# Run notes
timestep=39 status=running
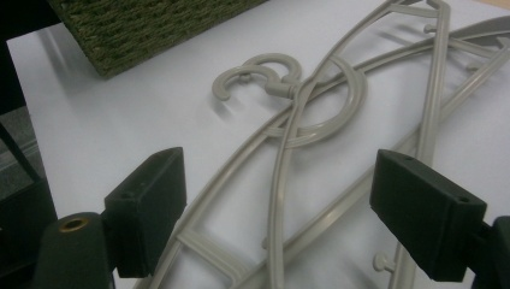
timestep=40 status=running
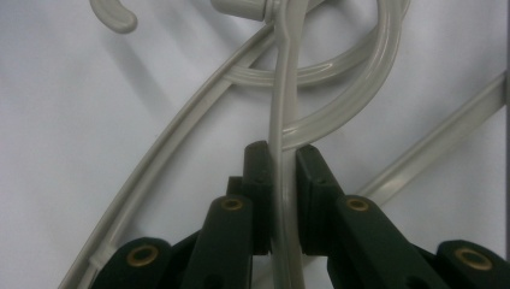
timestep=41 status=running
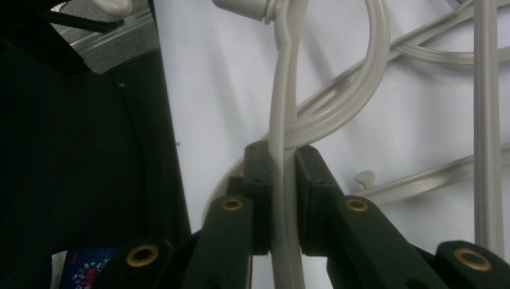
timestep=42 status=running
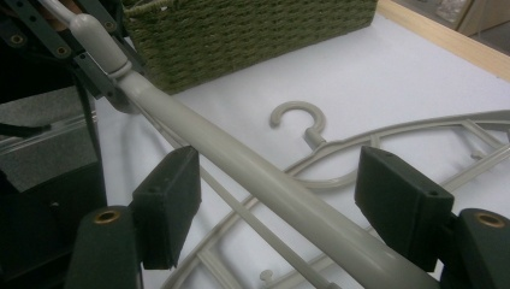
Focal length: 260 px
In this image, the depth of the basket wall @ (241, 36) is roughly 35.6 centimeters.
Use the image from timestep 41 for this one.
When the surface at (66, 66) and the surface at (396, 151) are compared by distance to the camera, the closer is the surface at (396, 151).
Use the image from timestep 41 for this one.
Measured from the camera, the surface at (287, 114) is 9.4 centimeters away.
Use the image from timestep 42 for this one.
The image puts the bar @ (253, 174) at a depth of 8.7 centimeters.
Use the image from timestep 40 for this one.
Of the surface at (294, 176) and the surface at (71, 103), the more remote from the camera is the surface at (71, 103).
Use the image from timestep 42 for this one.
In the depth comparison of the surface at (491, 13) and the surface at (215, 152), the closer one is the surface at (215, 152).
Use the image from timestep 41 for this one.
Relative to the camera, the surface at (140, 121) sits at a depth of 30.7 centimeters.
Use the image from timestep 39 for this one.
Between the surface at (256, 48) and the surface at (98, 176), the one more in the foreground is the surface at (98, 176).
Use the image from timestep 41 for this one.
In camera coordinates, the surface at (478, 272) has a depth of 4.8 centimeters.
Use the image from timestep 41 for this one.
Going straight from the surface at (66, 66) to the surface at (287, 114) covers 49.8 centimeters.
